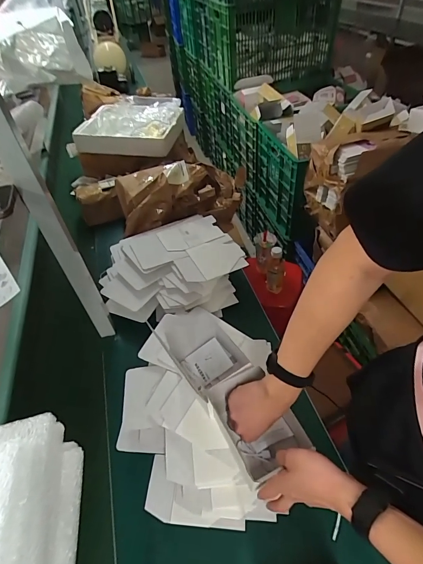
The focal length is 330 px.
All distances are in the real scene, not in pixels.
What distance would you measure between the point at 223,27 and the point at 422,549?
2.490 m

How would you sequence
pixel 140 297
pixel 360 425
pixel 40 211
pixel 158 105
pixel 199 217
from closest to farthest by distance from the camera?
pixel 360 425
pixel 40 211
pixel 140 297
pixel 199 217
pixel 158 105

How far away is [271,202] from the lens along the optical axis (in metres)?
1.756

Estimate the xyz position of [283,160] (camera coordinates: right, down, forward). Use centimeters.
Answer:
(31.6, -53.2, 143.9)

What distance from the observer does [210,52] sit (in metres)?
2.411

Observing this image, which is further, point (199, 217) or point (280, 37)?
point (280, 37)

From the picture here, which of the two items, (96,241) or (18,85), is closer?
(18,85)

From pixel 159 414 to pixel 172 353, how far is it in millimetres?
122

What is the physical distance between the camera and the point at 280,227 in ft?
5.541

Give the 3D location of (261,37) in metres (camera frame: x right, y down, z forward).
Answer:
(0.288, -1.416, 1.900)

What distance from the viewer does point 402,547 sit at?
1.093 ft

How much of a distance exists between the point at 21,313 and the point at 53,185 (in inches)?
57.75

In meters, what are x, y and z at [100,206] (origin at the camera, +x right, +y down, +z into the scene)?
(-0.418, -0.282, 1.229)

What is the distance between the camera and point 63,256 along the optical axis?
68.9 centimetres

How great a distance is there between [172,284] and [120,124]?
0.829 m

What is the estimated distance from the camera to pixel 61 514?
0.676 ft

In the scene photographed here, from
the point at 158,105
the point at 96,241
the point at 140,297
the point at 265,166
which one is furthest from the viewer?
the point at 265,166

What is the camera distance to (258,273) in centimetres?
143.3

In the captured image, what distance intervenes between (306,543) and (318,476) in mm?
240

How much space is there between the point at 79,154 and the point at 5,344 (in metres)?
1.062

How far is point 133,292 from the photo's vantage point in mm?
882

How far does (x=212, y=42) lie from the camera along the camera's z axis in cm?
231.5

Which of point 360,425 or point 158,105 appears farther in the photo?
point 158,105
